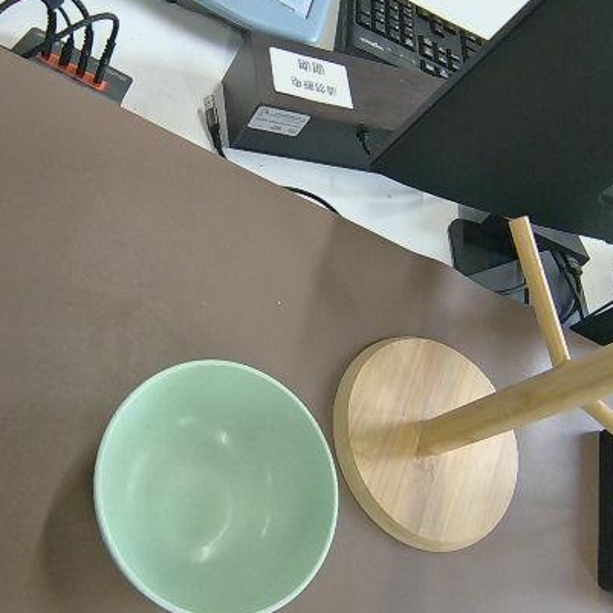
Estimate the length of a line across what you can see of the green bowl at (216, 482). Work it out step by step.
Physical size: about 13.2 cm
Edge pixels: (124, 400), (307, 583)
Size in the image = sqrt((307 - 124)^2 + (583 - 400)^2) = 259 px
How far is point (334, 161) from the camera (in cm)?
69.4
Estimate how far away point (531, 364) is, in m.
0.57
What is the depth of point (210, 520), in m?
0.40
